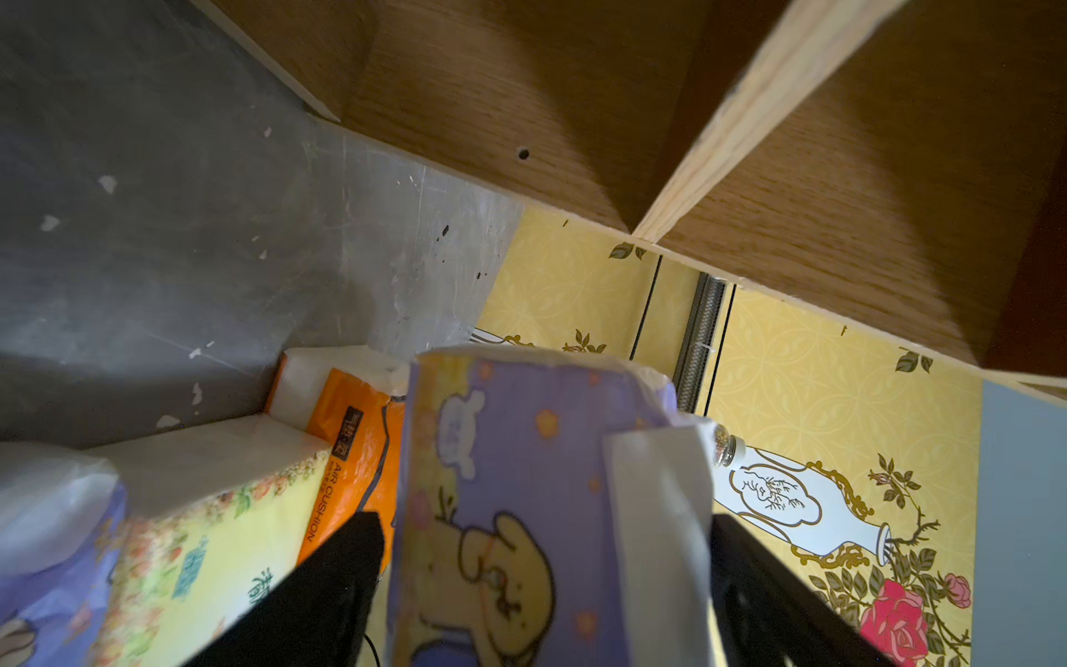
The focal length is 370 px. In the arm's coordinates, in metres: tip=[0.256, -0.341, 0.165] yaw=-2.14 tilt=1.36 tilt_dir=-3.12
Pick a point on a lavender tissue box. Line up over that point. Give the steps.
Lavender tissue box: at (520, 520)
Spot straight below the gripper: (8, 307)
Error right in the image ≈ 0.007 m
Error up in the image ≈ 0.019 m (measured in the arm's xy plane; from this camera angle, the point appears below the landing spot)
Image right, in the arm's axes = (cos(yaw), sin(yaw)) = (cos(-2.14), sin(-2.14)) = (-0.539, -0.842)
Image up, in the arm's axes = (-sin(yaw), cos(yaw)) = (0.842, -0.539)
Move = error right × image right + error up × image up = 0.007 × (-0.539, -0.842) + 0.019 × (0.842, -0.539) = (0.012, -0.016) m
Target = tip + move = (0.256, -0.341) + (0.012, -0.016) = (0.268, -0.357) m
Distance to move = √(0.012² + (-0.016)²) = 0.02000 m
Lined up already (within 0.02 m)? 0.02000 ≥ 0.02, so no
